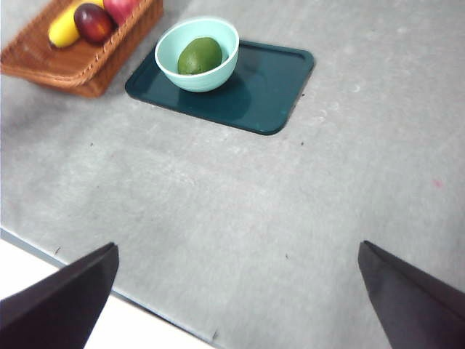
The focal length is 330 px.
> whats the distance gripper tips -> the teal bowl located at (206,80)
0.356 m.
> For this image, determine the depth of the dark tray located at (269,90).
0.475 m.
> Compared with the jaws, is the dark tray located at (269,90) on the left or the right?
Right.
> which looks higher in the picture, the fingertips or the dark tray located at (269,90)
The dark tray located at (269,90).
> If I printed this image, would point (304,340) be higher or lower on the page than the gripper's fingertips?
Lower.
